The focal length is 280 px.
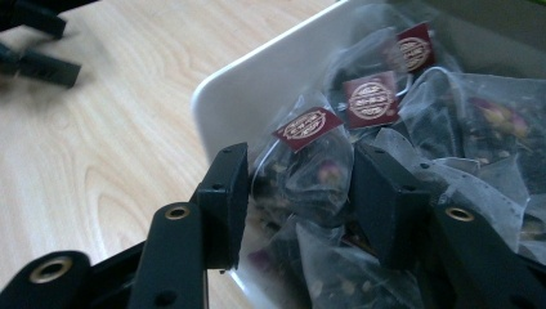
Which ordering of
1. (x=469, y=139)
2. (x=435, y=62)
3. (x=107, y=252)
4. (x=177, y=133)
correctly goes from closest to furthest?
(x=469, y=139) → (x=435, y=62) → (x=107, y=252) → (x=177, y=133)

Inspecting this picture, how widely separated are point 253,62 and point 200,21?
265 mm

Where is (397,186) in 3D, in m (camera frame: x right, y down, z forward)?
(0.030, 0.008, 0.068)

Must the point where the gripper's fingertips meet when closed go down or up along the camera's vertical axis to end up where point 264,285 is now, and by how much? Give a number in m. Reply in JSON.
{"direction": "down", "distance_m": 0.037}

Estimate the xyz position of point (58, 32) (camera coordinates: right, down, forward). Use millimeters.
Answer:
(-229, -130, 297)

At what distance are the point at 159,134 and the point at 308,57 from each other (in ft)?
0.50

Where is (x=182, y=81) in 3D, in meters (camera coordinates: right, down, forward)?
(-0.083, -0.067, 0.258)

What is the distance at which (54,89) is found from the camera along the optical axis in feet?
0.84

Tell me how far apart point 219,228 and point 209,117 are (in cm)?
4.1

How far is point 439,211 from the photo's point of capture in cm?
6.5

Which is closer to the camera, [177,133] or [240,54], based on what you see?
[177,133]

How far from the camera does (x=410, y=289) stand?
0.233 feet

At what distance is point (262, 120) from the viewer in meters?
0.11

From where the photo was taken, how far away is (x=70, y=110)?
240 mm

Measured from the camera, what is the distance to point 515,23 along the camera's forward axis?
113mm

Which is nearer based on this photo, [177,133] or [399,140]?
[399,140]

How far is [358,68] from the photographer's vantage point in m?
0.12

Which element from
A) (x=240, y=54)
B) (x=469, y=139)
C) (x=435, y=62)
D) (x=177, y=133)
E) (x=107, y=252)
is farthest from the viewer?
(x=240, y=54)

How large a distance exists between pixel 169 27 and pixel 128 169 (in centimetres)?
18.8

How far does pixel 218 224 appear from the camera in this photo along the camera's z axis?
7.1cm

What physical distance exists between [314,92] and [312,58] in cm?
1.5

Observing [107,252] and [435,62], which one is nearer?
[435,62]

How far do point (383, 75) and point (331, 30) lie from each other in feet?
0.09

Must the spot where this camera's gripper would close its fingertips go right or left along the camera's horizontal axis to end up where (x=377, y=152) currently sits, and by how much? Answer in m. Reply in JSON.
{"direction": "right", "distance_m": 0.023}

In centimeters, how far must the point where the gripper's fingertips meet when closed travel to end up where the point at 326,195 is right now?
3.2

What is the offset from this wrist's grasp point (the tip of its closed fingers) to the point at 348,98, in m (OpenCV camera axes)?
(0.023, -0.030, 0.006)

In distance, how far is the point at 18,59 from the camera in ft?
0.70
